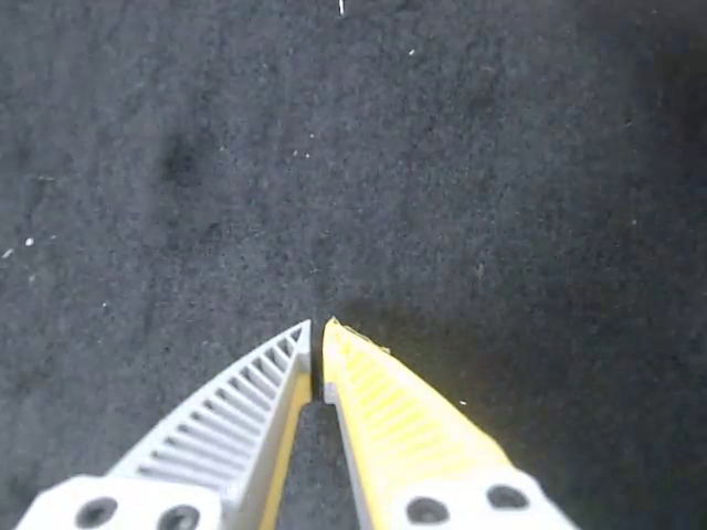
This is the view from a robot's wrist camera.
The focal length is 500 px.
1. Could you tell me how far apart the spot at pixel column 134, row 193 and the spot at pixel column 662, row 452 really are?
15.7 centimetres
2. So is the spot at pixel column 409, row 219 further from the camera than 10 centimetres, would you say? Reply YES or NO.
YES
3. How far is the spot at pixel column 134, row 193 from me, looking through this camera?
14.5 centimetres
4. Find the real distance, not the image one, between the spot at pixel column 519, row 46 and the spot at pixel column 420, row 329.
8.2 centimetres
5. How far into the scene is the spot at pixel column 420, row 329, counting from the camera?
13.5 centimetres
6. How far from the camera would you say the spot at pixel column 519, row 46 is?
13.8 centimetres
